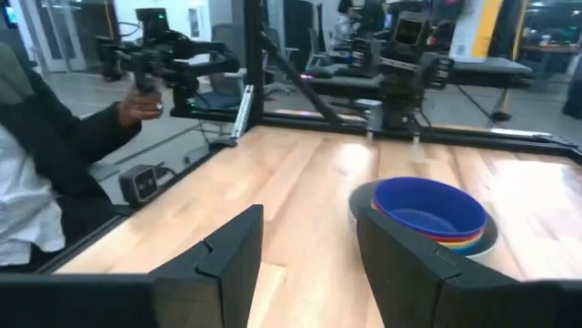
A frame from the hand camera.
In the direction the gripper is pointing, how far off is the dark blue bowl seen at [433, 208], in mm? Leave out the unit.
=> 231
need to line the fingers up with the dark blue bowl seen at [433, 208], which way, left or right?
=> right
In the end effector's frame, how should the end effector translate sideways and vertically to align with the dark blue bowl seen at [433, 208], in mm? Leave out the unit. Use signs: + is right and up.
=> (171, -124)
